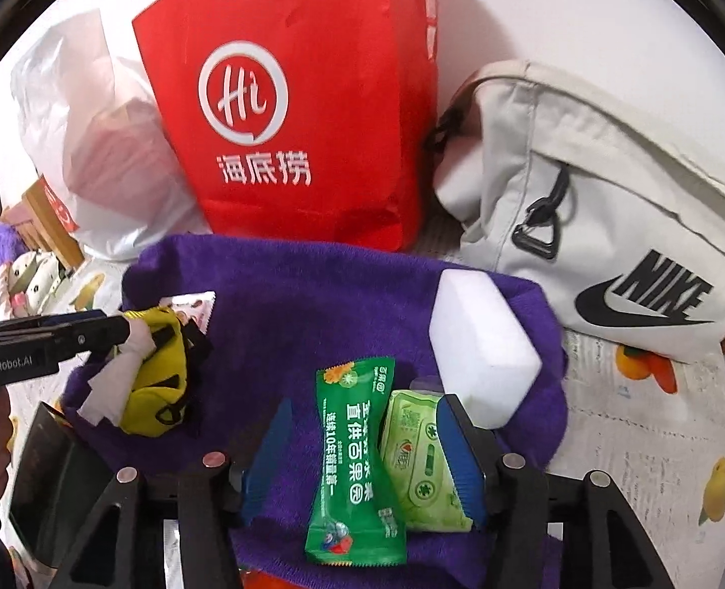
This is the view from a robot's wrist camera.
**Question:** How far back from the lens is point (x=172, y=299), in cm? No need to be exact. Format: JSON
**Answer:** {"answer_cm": 25}

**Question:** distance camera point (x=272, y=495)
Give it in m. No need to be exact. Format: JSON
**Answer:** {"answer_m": 0.15}

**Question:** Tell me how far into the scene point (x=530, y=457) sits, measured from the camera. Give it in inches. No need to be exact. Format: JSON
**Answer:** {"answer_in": 5}

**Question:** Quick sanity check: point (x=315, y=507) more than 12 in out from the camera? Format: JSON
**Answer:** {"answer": false}

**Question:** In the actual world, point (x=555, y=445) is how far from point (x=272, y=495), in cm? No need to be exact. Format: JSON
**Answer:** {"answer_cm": 16}

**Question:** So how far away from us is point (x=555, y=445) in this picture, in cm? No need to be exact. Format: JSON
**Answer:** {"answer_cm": 13}

